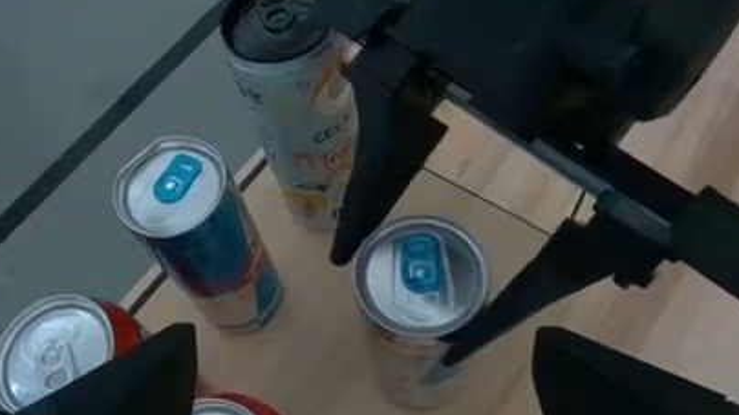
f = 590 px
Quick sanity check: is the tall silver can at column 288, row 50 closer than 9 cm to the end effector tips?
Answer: no
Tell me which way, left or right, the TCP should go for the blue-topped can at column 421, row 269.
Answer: right
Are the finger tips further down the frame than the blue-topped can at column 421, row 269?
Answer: yes
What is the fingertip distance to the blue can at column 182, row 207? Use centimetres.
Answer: 16.8
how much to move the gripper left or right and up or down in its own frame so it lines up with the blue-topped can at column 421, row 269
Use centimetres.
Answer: right 2.6, down 2.7
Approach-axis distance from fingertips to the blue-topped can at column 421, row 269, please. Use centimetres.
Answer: 11.4
